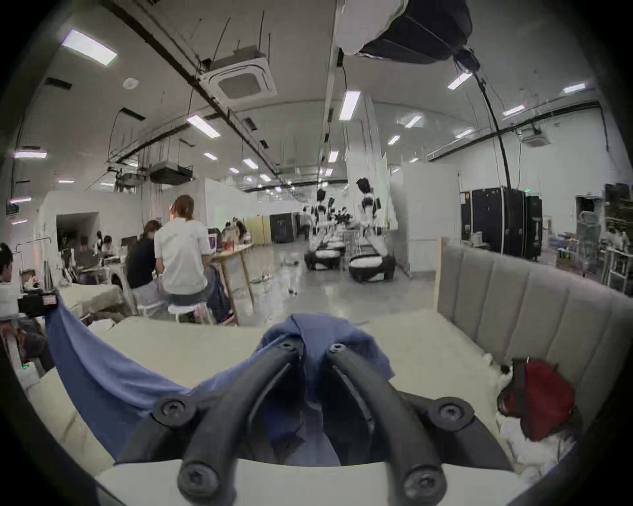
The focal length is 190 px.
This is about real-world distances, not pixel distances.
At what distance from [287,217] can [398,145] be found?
515.2 cm

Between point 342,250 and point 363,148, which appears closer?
point 342,250

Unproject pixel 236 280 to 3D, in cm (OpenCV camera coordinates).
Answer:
(-147.7, 49.9, 324.7)

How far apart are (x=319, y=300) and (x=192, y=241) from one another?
1.56m

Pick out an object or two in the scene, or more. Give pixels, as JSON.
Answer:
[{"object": "grey padded headboard", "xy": [513, 308]}, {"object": "red bag", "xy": [541, 397]}]

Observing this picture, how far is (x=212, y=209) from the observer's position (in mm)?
5979

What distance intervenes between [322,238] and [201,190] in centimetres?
511.5

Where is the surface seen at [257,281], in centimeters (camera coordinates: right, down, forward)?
(-101.2, 47.9, 308.5)

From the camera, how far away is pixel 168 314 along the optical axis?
1.24 metres

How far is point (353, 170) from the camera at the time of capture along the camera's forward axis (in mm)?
5294

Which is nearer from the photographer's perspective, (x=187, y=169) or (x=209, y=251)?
(x=209, y=251)

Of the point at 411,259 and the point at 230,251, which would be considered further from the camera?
the point at 411,259

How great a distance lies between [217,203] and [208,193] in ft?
1.69

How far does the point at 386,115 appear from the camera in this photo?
5.06 metres

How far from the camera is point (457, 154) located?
5274 millimetres

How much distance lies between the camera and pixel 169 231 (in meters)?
1.09

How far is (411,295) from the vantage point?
2.07 meters

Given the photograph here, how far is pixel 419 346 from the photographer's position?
1.946ft
